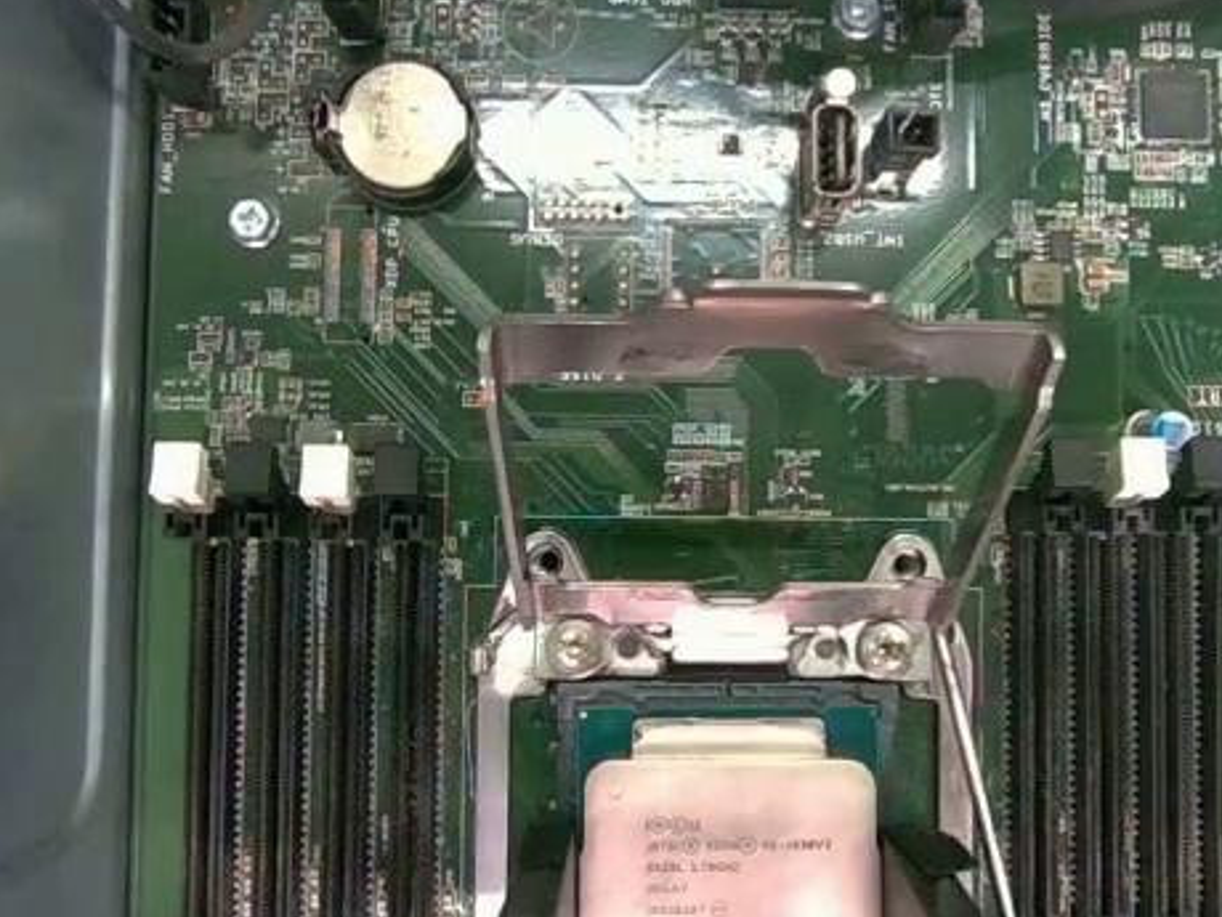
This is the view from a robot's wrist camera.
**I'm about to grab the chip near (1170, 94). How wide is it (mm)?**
11 mm wide.

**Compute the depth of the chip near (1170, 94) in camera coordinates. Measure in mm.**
169 mm, roughly.

